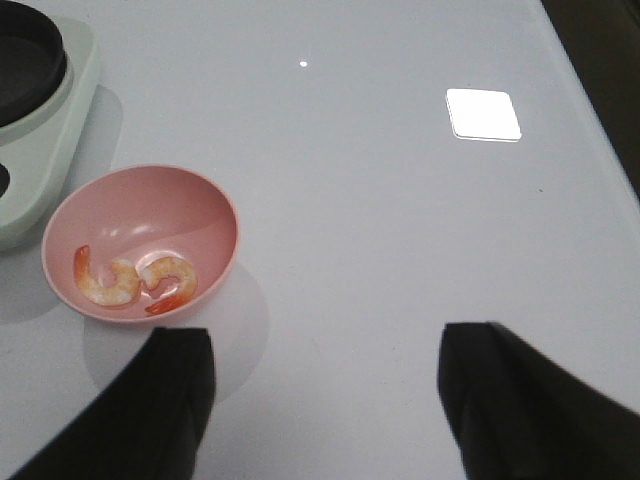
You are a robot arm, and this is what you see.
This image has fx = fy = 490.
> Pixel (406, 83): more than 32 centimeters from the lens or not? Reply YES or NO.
YES
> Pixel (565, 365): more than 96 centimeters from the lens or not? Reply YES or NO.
NO
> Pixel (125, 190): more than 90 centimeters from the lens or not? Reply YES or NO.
NO
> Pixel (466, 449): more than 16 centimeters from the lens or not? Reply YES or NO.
NO
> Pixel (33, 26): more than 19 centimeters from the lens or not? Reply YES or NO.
YES
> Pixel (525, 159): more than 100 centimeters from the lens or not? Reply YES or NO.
NO
